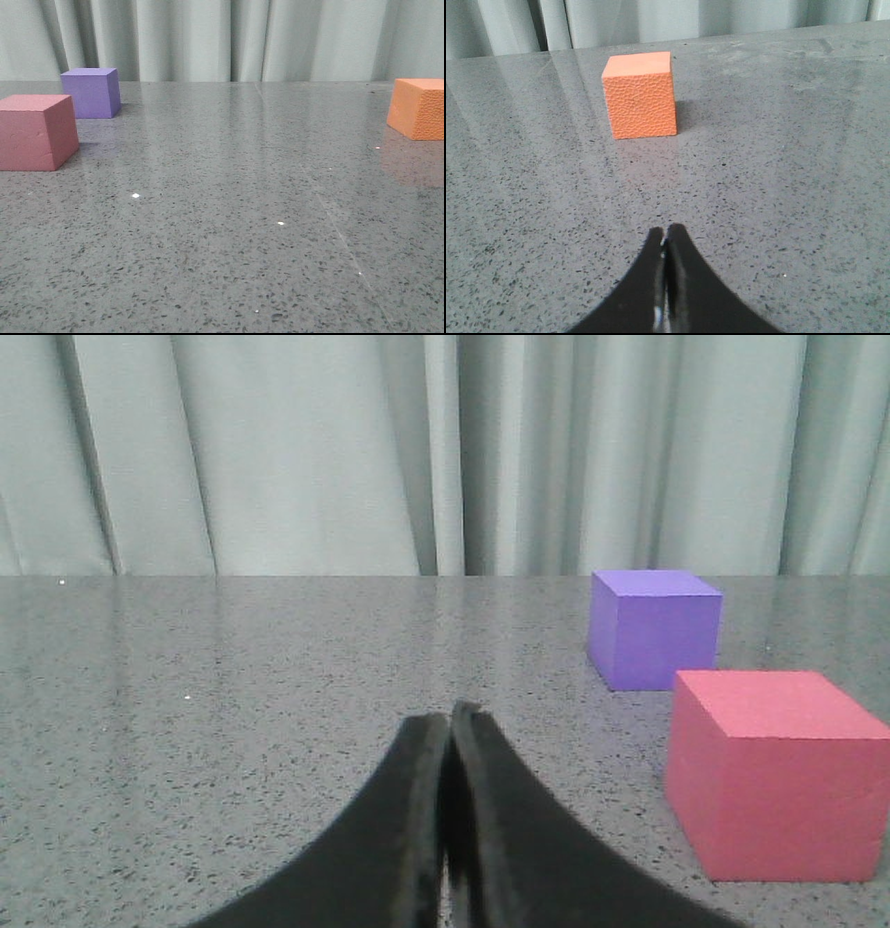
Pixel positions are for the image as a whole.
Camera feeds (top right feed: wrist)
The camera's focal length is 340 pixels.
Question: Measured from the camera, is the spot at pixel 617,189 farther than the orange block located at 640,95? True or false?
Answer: false

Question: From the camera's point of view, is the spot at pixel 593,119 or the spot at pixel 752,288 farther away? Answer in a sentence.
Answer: The farther one is the spot at pixel 593,119.

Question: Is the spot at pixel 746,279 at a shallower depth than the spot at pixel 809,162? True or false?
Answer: true

